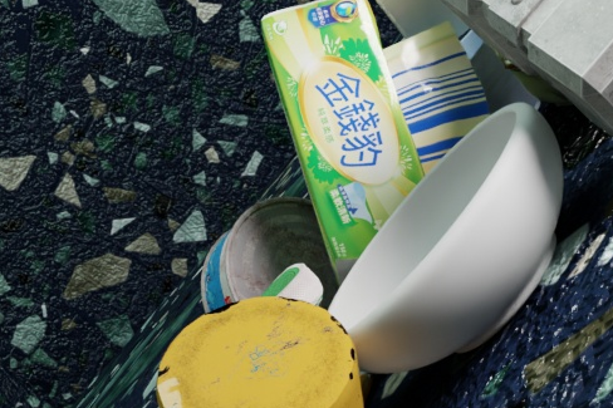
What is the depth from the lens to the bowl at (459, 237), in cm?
64.0
